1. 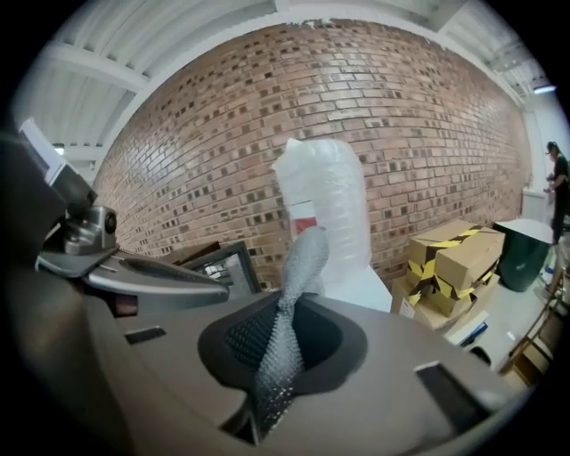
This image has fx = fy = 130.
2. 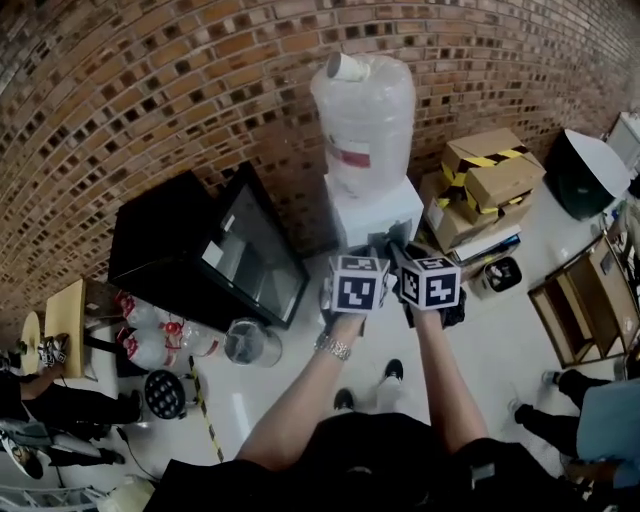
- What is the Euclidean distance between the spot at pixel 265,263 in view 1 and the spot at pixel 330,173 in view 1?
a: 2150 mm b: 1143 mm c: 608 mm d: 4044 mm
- c
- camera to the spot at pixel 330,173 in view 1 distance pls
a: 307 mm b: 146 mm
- a
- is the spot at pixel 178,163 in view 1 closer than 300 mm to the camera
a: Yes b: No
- b
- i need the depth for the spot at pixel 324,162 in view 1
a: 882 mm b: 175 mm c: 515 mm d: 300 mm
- d
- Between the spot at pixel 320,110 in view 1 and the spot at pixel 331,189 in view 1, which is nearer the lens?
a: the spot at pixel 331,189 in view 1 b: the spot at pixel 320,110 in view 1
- a
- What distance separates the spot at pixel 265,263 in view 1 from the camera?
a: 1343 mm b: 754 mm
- b
